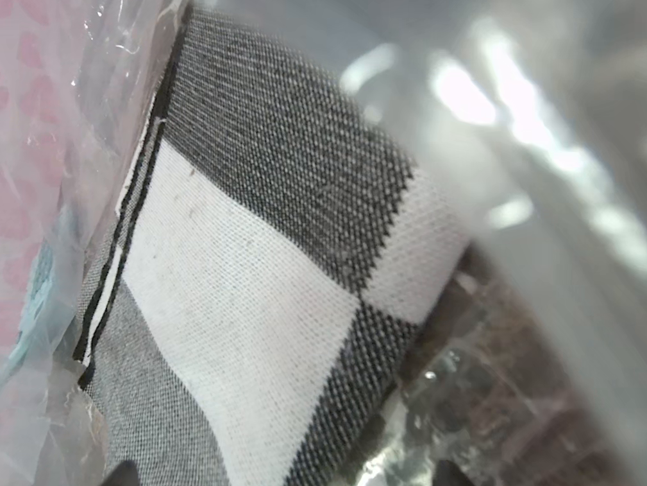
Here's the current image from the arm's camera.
Input: In this picture, how far from the camera is the blanket at pixel (270,267)? (in centimeters) Number only.
Output: 16.6
Input: Camera-wise, the surface at (159,235) or the surface at (547,411), which is closer?
Output: surface at (547,411)
Input: How far is the blanket at pixel (270,267) from the surface at (545,350)? (in centimeters) Number only.
Output: 9.4
Input: So how far is the surface at (422,368) from the surface at (261,306)? (in centimeters) Number only.
Output: 6.6
Input: From the camera, how far is the surface at (503,363)? (in centimeters) Number only.
Output: 11.2
Input: I'm checking: the surface at (261,306) further than 21 cm from the camera? Write 1 for yes and 0 for no.
Output: 0
Input: Quick one: the surface at (13,311) nearer the lens than the surface at (545,350)? Write 1 for yes and 0 for no.
Output: 0
Input: Please report the distance between the lens and the surface at (422,368). (in centimeters) Number only.
Output: 12.7
